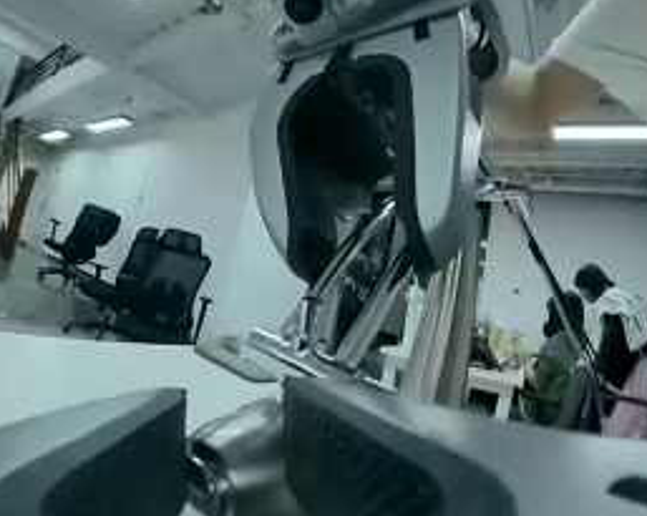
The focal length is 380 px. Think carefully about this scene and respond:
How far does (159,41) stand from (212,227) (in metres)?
1.86

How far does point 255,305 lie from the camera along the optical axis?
12.016 ft

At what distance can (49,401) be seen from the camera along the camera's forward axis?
0.981 ft

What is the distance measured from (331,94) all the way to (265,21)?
9.064 feet

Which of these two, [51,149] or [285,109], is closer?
[285,109]

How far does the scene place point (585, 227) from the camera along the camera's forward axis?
14.521 ft

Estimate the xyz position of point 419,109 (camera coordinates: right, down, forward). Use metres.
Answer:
(0.039, -0.057, 0.144)

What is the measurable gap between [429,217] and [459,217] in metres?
0.01

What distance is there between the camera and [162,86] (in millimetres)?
3309

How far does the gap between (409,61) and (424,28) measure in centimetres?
1.8

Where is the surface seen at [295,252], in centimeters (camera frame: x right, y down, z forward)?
(-1.2, -0.2, 16.4)

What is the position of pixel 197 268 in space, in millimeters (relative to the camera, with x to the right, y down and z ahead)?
(-910, 89, 2681)

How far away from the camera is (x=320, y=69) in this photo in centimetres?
17.0

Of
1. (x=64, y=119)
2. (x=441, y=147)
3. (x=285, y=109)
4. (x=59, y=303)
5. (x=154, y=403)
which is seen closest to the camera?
(x=154, y=403)

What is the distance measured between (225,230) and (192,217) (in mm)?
445

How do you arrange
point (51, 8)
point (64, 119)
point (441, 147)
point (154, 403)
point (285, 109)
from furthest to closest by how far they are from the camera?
point (64, 119) → point (51, 8) → point (285, 109) → point (441, 147) → point (154, 403)

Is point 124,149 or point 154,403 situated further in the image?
point 124,149

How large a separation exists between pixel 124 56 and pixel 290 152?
3705 mm

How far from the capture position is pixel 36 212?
418.5 cm

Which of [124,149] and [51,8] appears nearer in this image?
[51,8]

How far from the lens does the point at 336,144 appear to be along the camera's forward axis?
0.634 feet

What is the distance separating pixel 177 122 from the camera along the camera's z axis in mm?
4002

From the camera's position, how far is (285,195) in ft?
0.56
